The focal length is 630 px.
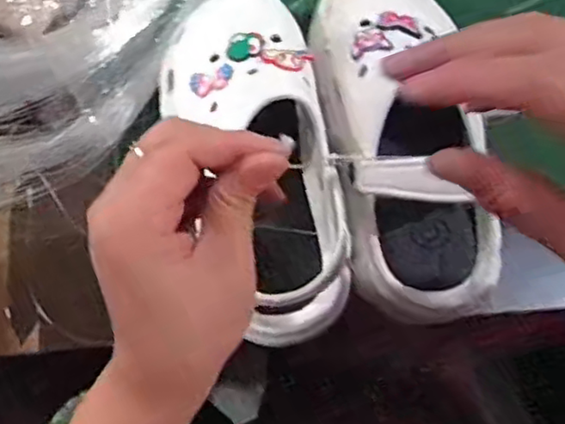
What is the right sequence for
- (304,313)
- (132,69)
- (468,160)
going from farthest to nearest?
(132,69) → (304,313) → (468,160)

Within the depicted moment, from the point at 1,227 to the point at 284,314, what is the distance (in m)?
0.225

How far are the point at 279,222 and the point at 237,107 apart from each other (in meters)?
0.082

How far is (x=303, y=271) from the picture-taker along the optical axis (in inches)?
17.65

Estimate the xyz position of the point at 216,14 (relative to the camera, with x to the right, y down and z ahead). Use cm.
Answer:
(-4.8, -14.7, 45.6)

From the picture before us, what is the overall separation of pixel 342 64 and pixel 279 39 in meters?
0.047

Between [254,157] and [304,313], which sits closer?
[254,157]

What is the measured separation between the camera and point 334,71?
1.483 ft

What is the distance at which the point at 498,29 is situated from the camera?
0.232 meters

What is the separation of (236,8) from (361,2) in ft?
0.301

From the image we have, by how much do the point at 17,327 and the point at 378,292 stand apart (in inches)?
10.02

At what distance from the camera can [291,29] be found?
1.513ft

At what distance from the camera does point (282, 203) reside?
1.430 feet

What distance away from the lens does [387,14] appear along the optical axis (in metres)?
0.456

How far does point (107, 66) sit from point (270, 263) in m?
0.200

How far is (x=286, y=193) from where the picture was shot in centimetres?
43.7

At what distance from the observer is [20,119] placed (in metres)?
0.474

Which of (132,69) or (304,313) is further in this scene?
(132,69)

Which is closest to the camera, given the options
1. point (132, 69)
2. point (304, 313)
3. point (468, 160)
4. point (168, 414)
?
point (468, 160)

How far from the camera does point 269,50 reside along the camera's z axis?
0.433m

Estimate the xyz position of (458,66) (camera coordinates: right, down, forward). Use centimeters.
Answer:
(6.1, -5.1, 22.9)

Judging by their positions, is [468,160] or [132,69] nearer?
[468,160]

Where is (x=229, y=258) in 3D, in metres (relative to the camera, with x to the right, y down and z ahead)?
(-0.022, 0.019, 0.265)
